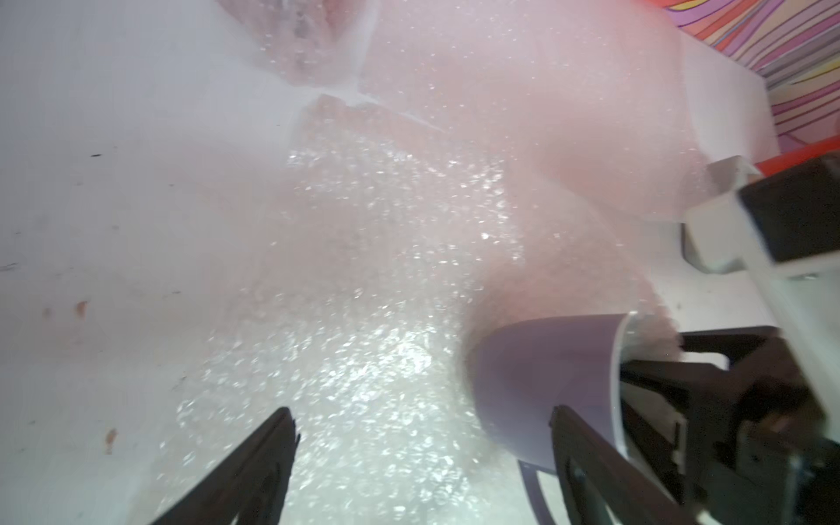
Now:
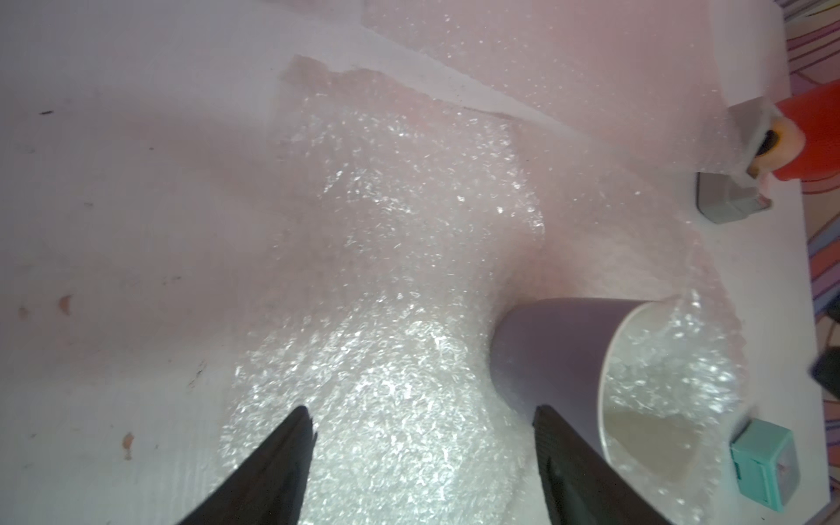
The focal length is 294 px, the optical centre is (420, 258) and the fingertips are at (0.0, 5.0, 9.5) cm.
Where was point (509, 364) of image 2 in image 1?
[481, 381]
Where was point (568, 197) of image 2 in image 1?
[550, 234]
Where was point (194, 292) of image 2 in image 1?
[189, 299]
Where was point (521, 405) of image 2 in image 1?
[491, 417]
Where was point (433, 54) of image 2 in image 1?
[417, 115]
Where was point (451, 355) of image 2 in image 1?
[428, 366]
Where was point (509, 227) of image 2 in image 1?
[491, 253]
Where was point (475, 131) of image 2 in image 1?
[469, 162]
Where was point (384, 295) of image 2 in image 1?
[364, 305]
